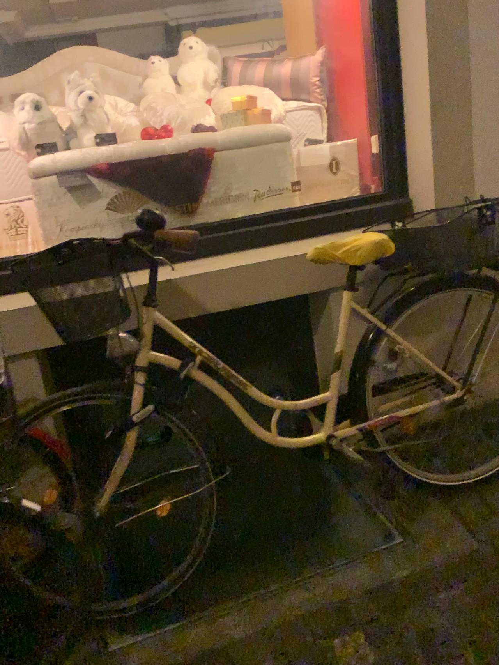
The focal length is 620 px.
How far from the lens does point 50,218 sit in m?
2.14

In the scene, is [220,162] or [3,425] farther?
[220,162]

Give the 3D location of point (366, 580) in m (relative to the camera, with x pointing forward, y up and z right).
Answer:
(1.82, -0.71, 0.34)

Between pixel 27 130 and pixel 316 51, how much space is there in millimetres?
1110

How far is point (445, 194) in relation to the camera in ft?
7.41

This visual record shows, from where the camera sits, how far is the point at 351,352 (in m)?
1.92

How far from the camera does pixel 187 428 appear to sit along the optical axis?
190cm

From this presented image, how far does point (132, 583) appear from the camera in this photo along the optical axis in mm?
2047

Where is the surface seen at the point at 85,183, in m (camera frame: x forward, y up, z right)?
(2.15, 0.52, -0.57)

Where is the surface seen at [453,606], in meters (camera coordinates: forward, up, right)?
(1.69, -0.73, 0.54)

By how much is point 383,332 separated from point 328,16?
1.42 metres

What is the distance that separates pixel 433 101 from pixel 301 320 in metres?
0.90

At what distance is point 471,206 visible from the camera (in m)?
1.82

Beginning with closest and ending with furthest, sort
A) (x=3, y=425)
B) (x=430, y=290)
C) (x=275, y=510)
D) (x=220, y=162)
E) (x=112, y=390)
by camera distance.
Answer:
1. (x=3, y=425)
2. (x=112, y=390)
3. (x=430, y=290)
4. (x=275, y=510)
5. (x=220, y=162)

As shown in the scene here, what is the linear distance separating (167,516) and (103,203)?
1082mm

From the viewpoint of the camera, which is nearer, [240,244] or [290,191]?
[240,244]

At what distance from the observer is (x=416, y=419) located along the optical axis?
2093 mm

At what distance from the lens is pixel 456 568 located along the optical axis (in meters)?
1.80

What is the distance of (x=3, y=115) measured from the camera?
6.69 ft

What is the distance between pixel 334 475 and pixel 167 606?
0.74 meters

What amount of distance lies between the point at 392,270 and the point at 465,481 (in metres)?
0.74

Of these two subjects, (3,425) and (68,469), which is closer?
(3,425)

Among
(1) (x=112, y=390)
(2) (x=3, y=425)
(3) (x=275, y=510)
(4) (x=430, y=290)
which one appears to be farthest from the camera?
(3) (x=275, y=510)
